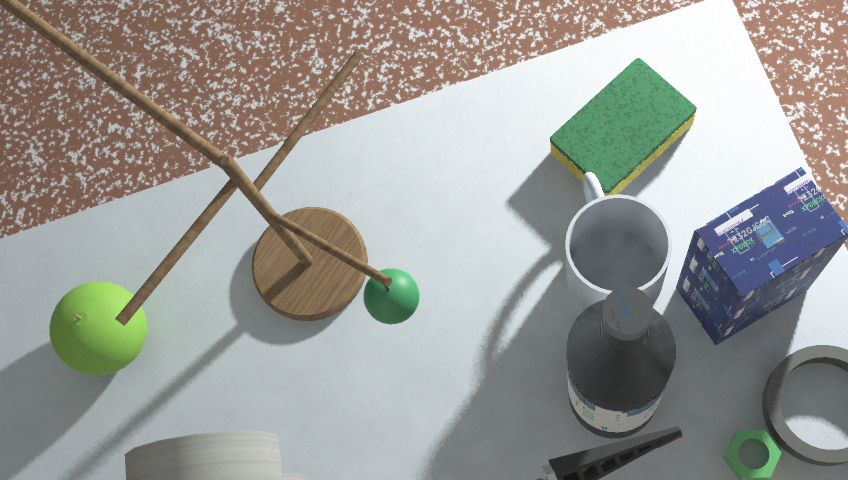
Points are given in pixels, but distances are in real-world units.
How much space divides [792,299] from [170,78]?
1.485 m

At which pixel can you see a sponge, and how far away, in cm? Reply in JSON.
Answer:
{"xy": [623, 128], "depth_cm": 98.2}

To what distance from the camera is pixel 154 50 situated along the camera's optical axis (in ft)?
7.094

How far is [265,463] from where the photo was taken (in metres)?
0.619

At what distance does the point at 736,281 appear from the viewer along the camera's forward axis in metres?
0.796

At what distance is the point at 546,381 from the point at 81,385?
427mm

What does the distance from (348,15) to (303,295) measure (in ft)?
4.043

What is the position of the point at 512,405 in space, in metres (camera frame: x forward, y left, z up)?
(0.955, -0.077, -0.144)

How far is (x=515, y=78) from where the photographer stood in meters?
1.048

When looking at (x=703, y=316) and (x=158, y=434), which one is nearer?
(x=703, y=316)

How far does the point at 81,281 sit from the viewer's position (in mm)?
1045

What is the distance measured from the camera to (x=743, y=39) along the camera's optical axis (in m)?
1.029

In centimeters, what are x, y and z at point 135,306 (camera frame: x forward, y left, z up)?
(77.1, 20.3, -4.7)

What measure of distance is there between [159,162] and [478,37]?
65.0cm

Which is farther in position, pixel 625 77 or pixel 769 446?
pixel 625 77

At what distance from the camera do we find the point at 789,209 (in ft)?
2.646

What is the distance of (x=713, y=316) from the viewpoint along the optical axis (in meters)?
0.898

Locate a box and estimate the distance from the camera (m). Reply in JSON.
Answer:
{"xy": [759, 255], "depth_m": 0.799}

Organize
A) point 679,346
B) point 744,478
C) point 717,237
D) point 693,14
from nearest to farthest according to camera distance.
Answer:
1. point 717,237
2. point 744,478
3. point 679,346
4. point 693,14
